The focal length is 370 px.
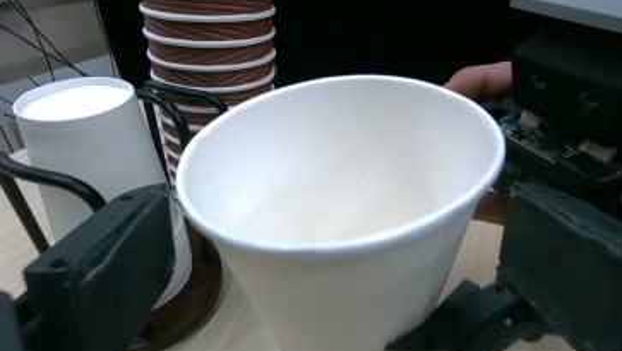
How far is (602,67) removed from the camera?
11.5 cm

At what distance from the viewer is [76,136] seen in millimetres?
168

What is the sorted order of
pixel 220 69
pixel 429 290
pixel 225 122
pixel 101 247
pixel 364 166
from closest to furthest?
1. pixel 101 247
2. pixel 429 290
3. pixel 225 122
4. pixel 364 166
5. pixel 220 69

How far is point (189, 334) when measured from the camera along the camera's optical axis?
236mm

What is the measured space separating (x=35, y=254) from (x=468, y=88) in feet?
1.068

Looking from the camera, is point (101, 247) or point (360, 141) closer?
point (101, 247)

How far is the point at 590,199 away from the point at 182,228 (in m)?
0.215

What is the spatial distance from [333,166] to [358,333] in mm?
63

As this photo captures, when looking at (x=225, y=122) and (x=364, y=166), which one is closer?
(x=225, y=122)

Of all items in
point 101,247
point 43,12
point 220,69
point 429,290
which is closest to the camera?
point 101,247

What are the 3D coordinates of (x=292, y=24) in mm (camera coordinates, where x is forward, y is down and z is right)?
(1035, -422, -53)

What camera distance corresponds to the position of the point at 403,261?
0.260ft

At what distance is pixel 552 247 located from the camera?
0.075 metres

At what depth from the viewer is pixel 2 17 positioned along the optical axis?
124.0 cm

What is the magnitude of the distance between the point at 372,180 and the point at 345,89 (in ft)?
0.116

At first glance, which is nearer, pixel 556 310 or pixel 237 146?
pixel 556 310

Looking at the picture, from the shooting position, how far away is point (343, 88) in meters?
0.126

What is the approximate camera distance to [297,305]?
0.088 metres

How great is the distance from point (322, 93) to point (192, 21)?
13.4 cm

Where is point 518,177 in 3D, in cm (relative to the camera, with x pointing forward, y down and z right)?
(15.1, 0.1, 8.4)

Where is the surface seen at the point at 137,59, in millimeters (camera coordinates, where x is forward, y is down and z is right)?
(1312, -416, -617)

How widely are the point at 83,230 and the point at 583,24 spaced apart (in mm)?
154

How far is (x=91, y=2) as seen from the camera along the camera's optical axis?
1.479 m
